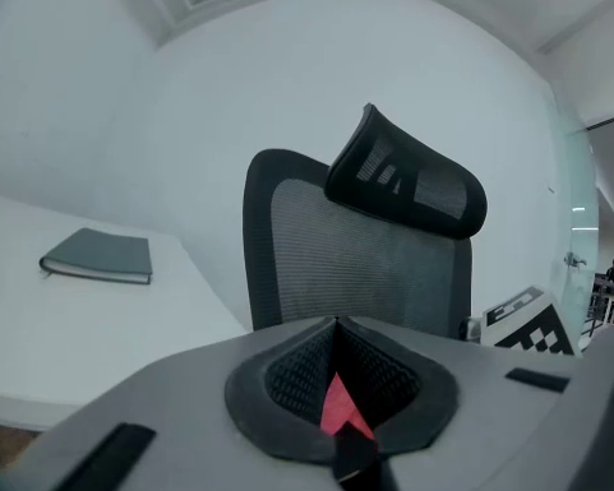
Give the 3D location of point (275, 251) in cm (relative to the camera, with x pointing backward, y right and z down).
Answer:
(-23.7, -3.9, 0.8)

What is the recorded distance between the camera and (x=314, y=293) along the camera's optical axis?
245 millimetres

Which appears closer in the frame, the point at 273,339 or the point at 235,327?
the point at 273,339

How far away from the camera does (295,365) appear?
0.251 ft

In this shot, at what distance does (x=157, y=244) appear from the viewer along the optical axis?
0.42 m

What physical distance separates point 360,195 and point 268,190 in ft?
0.41

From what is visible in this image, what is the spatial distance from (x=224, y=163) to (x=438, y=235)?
25.83 inches

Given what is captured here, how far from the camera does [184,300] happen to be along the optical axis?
0.23m

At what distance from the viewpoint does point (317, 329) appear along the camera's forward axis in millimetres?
94

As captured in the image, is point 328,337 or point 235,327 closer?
point 328,337

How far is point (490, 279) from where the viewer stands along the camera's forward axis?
0.60 m

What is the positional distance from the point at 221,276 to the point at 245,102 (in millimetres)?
609

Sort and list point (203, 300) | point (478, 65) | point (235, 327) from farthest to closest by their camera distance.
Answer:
point (478, 65), point (203, 300), point (235, 327)

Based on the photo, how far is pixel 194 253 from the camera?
0.61 metres

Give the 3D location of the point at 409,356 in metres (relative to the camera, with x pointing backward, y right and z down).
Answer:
(-0.063, 0.038, 0.044)

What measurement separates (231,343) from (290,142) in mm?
637

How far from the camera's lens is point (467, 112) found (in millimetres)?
554

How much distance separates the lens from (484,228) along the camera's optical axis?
1.946 ft

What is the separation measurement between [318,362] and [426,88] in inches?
38.76

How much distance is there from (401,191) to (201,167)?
2.077 ft

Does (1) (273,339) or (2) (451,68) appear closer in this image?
(1) (273,339)

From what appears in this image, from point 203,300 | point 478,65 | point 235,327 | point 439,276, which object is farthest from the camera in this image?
point 478,65

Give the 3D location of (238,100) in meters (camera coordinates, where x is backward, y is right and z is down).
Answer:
(-0.579, -0.270, -0.520)
